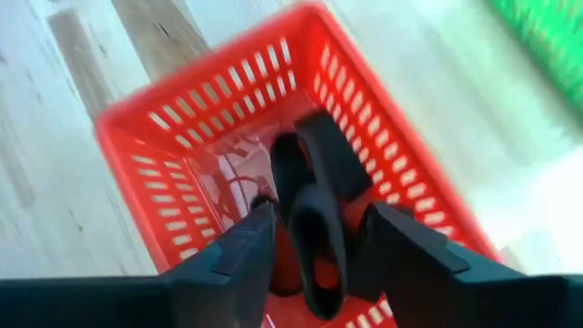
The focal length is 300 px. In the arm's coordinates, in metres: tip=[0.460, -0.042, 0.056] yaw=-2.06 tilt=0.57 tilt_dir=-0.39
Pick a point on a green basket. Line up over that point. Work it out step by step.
Green basket: pixel (545, 21)
Spot straight below the gripper: (323, 216)
Offset right in the image ≈ 0.125 m
Offset up in the image ≈ 0.106 m
Image right, in the arm's axes = (cos(yaw), sin(yaw)) = (cos(-2.06), sin(-2.06)) = (-0.470, -0.883)
Image up, in the arm's axes = (-sin(yaw), cos(yaw)) = (0.883, -0.470)
Move = offset right × image right + offset up × image up = 0.125 × (-0.470, -0.883) + 0.106 × (0.883, -0.470) = (0.035, -0.160) m
New position = tip + move = (0.460, -0.042) + (0.035, -0.160) = (0.495, -0.202) m
Distance to move = √(0.035² + (-0.160)²) = 0.164 m
Lined up before moving (within 0.02 m)? 0.164 ≥ 0.02, so no
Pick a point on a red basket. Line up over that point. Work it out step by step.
Red basket: pixel (187, 135)
Spot straight below the gripper: (323, 216)
Offset right in the image ≈ -0.073 m
Offset up in the image ≈ 0.044 m
Image right, in the arm's axes = (cos(yaw), sin(yaw)) = (cos(-2.06), sin(-2.06)) = (-0.470, -0.883)
Image up, in the arm's axes = (-sin(yaw), cos(yaw)) = (0.883, -0.470)
Move = offset right × image right + offset up × image up = -0.073 × (-0.470, -0.883) + 0.044 × (0.883, -0.470) = (0.073, 0.044) m
New position = tip + move = (0.460, -0.042) + (0.073, 0.044) = (0.533, 0.002) m
Distance to move = √(0.073² + 0.044²) = 0.085 m
Lined up before moving (within 0.02 m)? 0.085 ≥ 0.02, so no
